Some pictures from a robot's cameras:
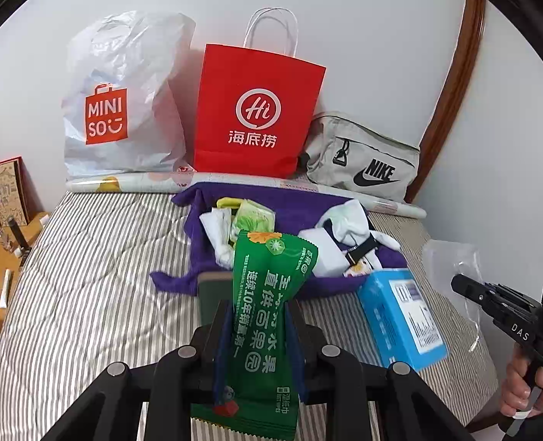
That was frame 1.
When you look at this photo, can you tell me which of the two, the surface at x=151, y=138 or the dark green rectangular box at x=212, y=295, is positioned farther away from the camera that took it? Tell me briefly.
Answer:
Probably the surface at x=151, y=138.
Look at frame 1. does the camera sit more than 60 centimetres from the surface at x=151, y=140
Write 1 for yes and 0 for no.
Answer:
0
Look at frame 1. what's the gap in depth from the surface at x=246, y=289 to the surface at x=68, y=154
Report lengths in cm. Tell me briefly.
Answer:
Roughly 19.7 centimetres.
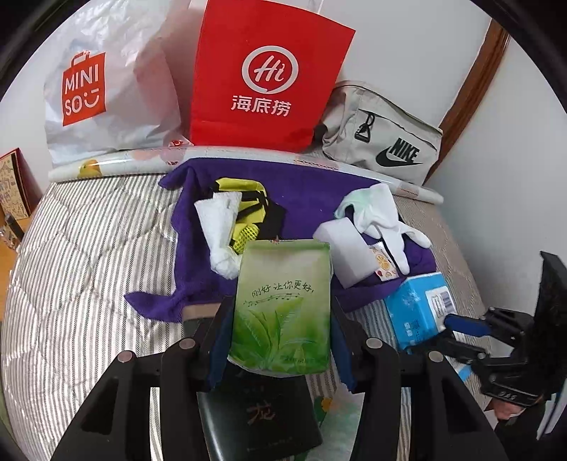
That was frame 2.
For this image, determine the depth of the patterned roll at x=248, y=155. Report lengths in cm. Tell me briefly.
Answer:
Approximately 29.4 centimetres.
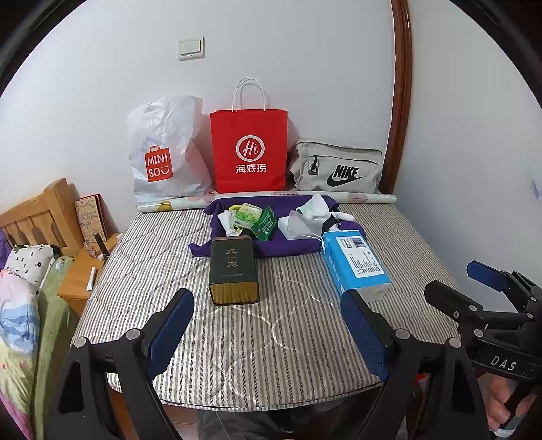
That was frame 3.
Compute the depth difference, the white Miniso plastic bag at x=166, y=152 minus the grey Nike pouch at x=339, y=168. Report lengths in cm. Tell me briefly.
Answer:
About -12.7 centimetres.
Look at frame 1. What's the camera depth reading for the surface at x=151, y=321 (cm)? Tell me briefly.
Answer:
Close to 23.0 centimetres.
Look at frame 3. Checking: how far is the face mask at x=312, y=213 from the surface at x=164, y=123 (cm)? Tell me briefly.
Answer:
Roughly 48.4 centimetres.
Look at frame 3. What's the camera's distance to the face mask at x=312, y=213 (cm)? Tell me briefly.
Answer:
Close to 52.5 centimetres.
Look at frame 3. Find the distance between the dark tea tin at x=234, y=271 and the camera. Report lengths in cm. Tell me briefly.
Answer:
Around 33.2 centimetres.
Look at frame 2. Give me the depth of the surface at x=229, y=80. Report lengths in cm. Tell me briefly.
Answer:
25.1 centimetres.
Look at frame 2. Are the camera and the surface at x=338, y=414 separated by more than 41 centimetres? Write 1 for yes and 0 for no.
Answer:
0
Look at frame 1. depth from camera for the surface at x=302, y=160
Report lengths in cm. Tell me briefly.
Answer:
Approximately 55.3 centimetres.
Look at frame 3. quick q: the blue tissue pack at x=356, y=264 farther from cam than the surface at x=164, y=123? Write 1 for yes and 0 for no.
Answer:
0
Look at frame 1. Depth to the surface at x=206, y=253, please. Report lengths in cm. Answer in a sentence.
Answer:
I'd estimate 29.3 centimetres.
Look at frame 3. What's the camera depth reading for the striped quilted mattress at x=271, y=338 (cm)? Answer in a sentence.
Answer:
It's roughly 30.2 centimetres from the lens.
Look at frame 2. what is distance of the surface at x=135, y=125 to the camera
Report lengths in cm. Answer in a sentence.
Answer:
That's 22.1 centimetres.
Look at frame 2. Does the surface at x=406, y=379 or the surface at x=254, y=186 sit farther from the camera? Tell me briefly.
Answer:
The surface at x=254, y=186, by depth.
